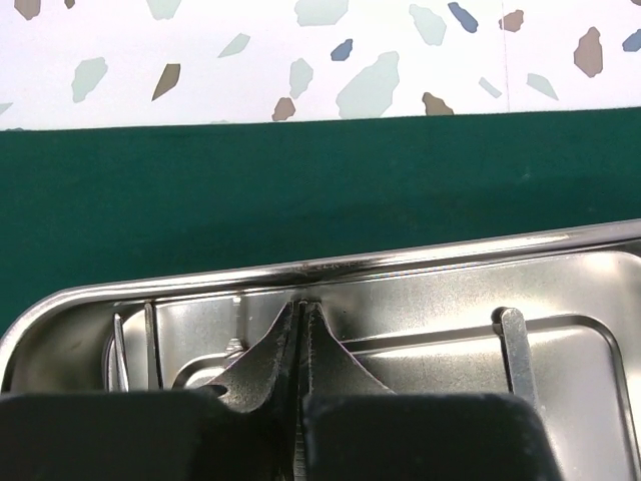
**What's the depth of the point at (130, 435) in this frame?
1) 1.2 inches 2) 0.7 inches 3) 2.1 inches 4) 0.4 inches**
1

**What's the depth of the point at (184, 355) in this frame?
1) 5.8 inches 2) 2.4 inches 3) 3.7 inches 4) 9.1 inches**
1

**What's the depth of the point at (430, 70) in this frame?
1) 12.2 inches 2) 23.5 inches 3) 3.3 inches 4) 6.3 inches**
4

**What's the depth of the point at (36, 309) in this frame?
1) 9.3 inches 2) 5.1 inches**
2

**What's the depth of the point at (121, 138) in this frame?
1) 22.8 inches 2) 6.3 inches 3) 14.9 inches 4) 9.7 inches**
2

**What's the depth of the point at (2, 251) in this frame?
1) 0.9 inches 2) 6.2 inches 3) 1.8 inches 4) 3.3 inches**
2

